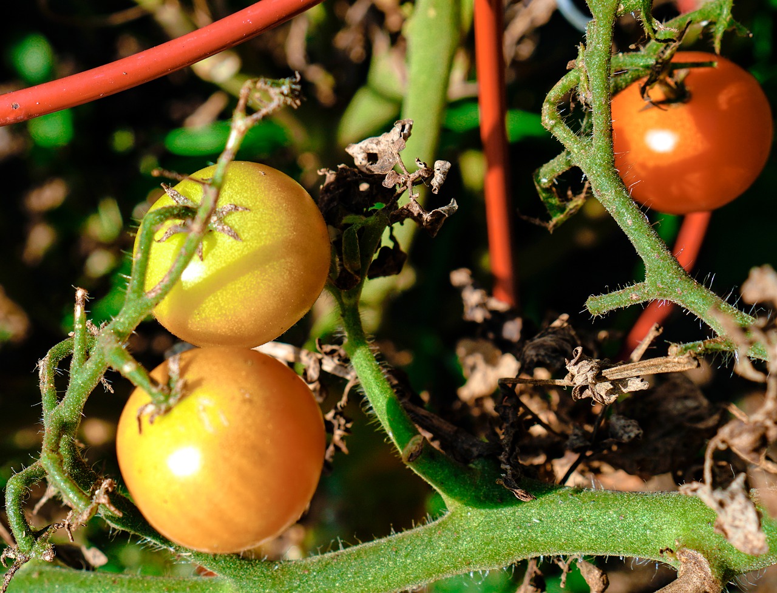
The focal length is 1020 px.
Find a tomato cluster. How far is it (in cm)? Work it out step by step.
Position in the image: (225, 382)
Opposite edges: (210, 550), (257, 165)
Span in pixels = √((257 - 210)² + (550 - 165)²) = 388 px
True span ≈ 6.0 cm
Distance = focal length · true span / span in pixels = 1020 · 6.0 / 388 = 15.8 cm
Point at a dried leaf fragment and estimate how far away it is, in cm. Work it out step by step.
Position in the image: (596, 383)
Opposite edges: (566, 369), (646, 388)
Span in pixels = √((646 - 566)² + (388 - 369)²) = 82 px
True span ≈ 1.4 cm
Distance = focal length · true span / span in pixels = 1020 · 1.4 / 82 = 17.4 cm
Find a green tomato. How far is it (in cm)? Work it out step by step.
Position in the image: (244, 263)
Opposite edges: (181, 338), (301, 186)
Span in pixels = √((301 - 181)² + (338 - 186)²) = 194 px
True span ≈ 3.0 cm
Distance = focal length · true span / span in pixels = 1020 · 3.0 / 194 = 15.8 cm
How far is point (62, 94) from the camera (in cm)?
17.3
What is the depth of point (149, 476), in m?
0.152
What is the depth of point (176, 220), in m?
0.156
